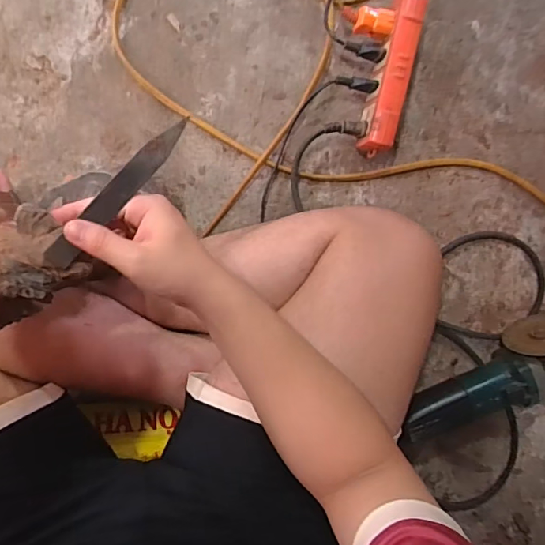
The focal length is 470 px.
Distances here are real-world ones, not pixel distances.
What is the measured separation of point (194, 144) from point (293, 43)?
185 mm

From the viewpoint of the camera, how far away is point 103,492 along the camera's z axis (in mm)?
453

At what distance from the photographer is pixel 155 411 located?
61.6 cm

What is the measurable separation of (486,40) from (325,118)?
0.744 feet

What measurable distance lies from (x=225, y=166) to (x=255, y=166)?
0.041 metres

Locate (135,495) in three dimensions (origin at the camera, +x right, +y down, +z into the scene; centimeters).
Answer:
(-13.5, 21.8, 45.3)

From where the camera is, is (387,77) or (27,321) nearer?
(27,321)

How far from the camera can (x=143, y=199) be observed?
364 millimetres

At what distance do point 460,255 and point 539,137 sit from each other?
18.7cm

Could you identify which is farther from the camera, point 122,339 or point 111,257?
point 122,339

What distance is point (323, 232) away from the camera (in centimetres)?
50.2

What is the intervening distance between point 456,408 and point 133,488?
42.2cm

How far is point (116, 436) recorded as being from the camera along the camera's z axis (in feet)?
1.931

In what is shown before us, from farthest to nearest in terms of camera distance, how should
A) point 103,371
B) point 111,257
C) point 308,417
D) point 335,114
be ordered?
point 335,114 → point 103,371 → point 308,417 → point 111,257

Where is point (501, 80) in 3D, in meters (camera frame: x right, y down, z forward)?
(0.302, -0.254, 0.650)

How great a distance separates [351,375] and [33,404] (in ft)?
1.043

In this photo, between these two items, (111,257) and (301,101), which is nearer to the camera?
(111,257)

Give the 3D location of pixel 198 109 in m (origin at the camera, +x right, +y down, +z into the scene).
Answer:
(-0.099, -0.215, 0.629)

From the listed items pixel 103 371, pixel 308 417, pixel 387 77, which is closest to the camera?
pixel 308 417

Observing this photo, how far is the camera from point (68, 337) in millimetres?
491

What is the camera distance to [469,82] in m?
0.652

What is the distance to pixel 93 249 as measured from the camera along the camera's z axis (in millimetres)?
348

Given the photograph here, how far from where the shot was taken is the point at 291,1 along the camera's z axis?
62.8 centimetres
